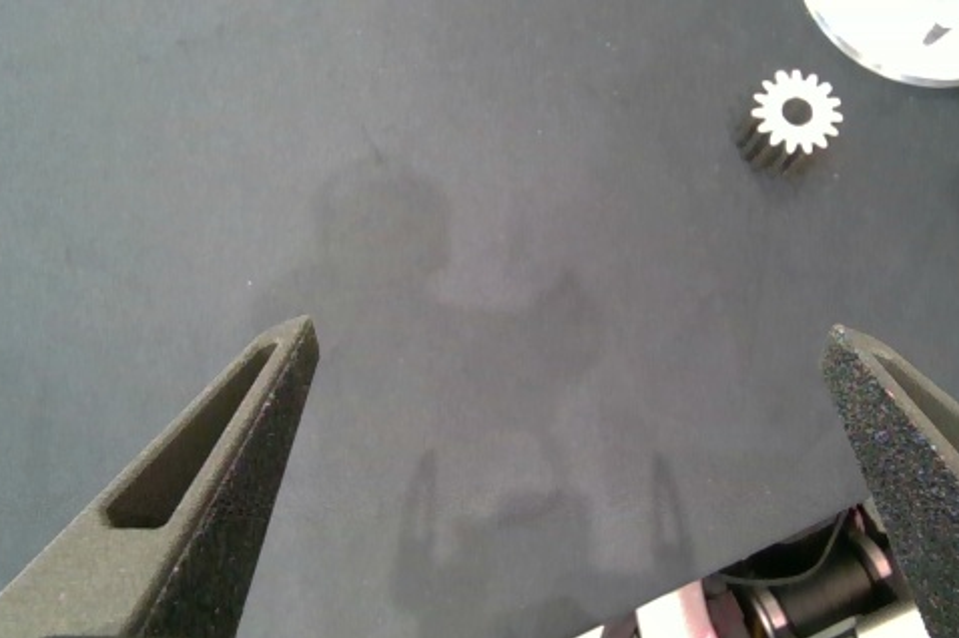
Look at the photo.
Before the grasp: does the gear @ (x=789, y=127) fit within a 0.7 inches grip aperture? Yes or no?
Answer:
no
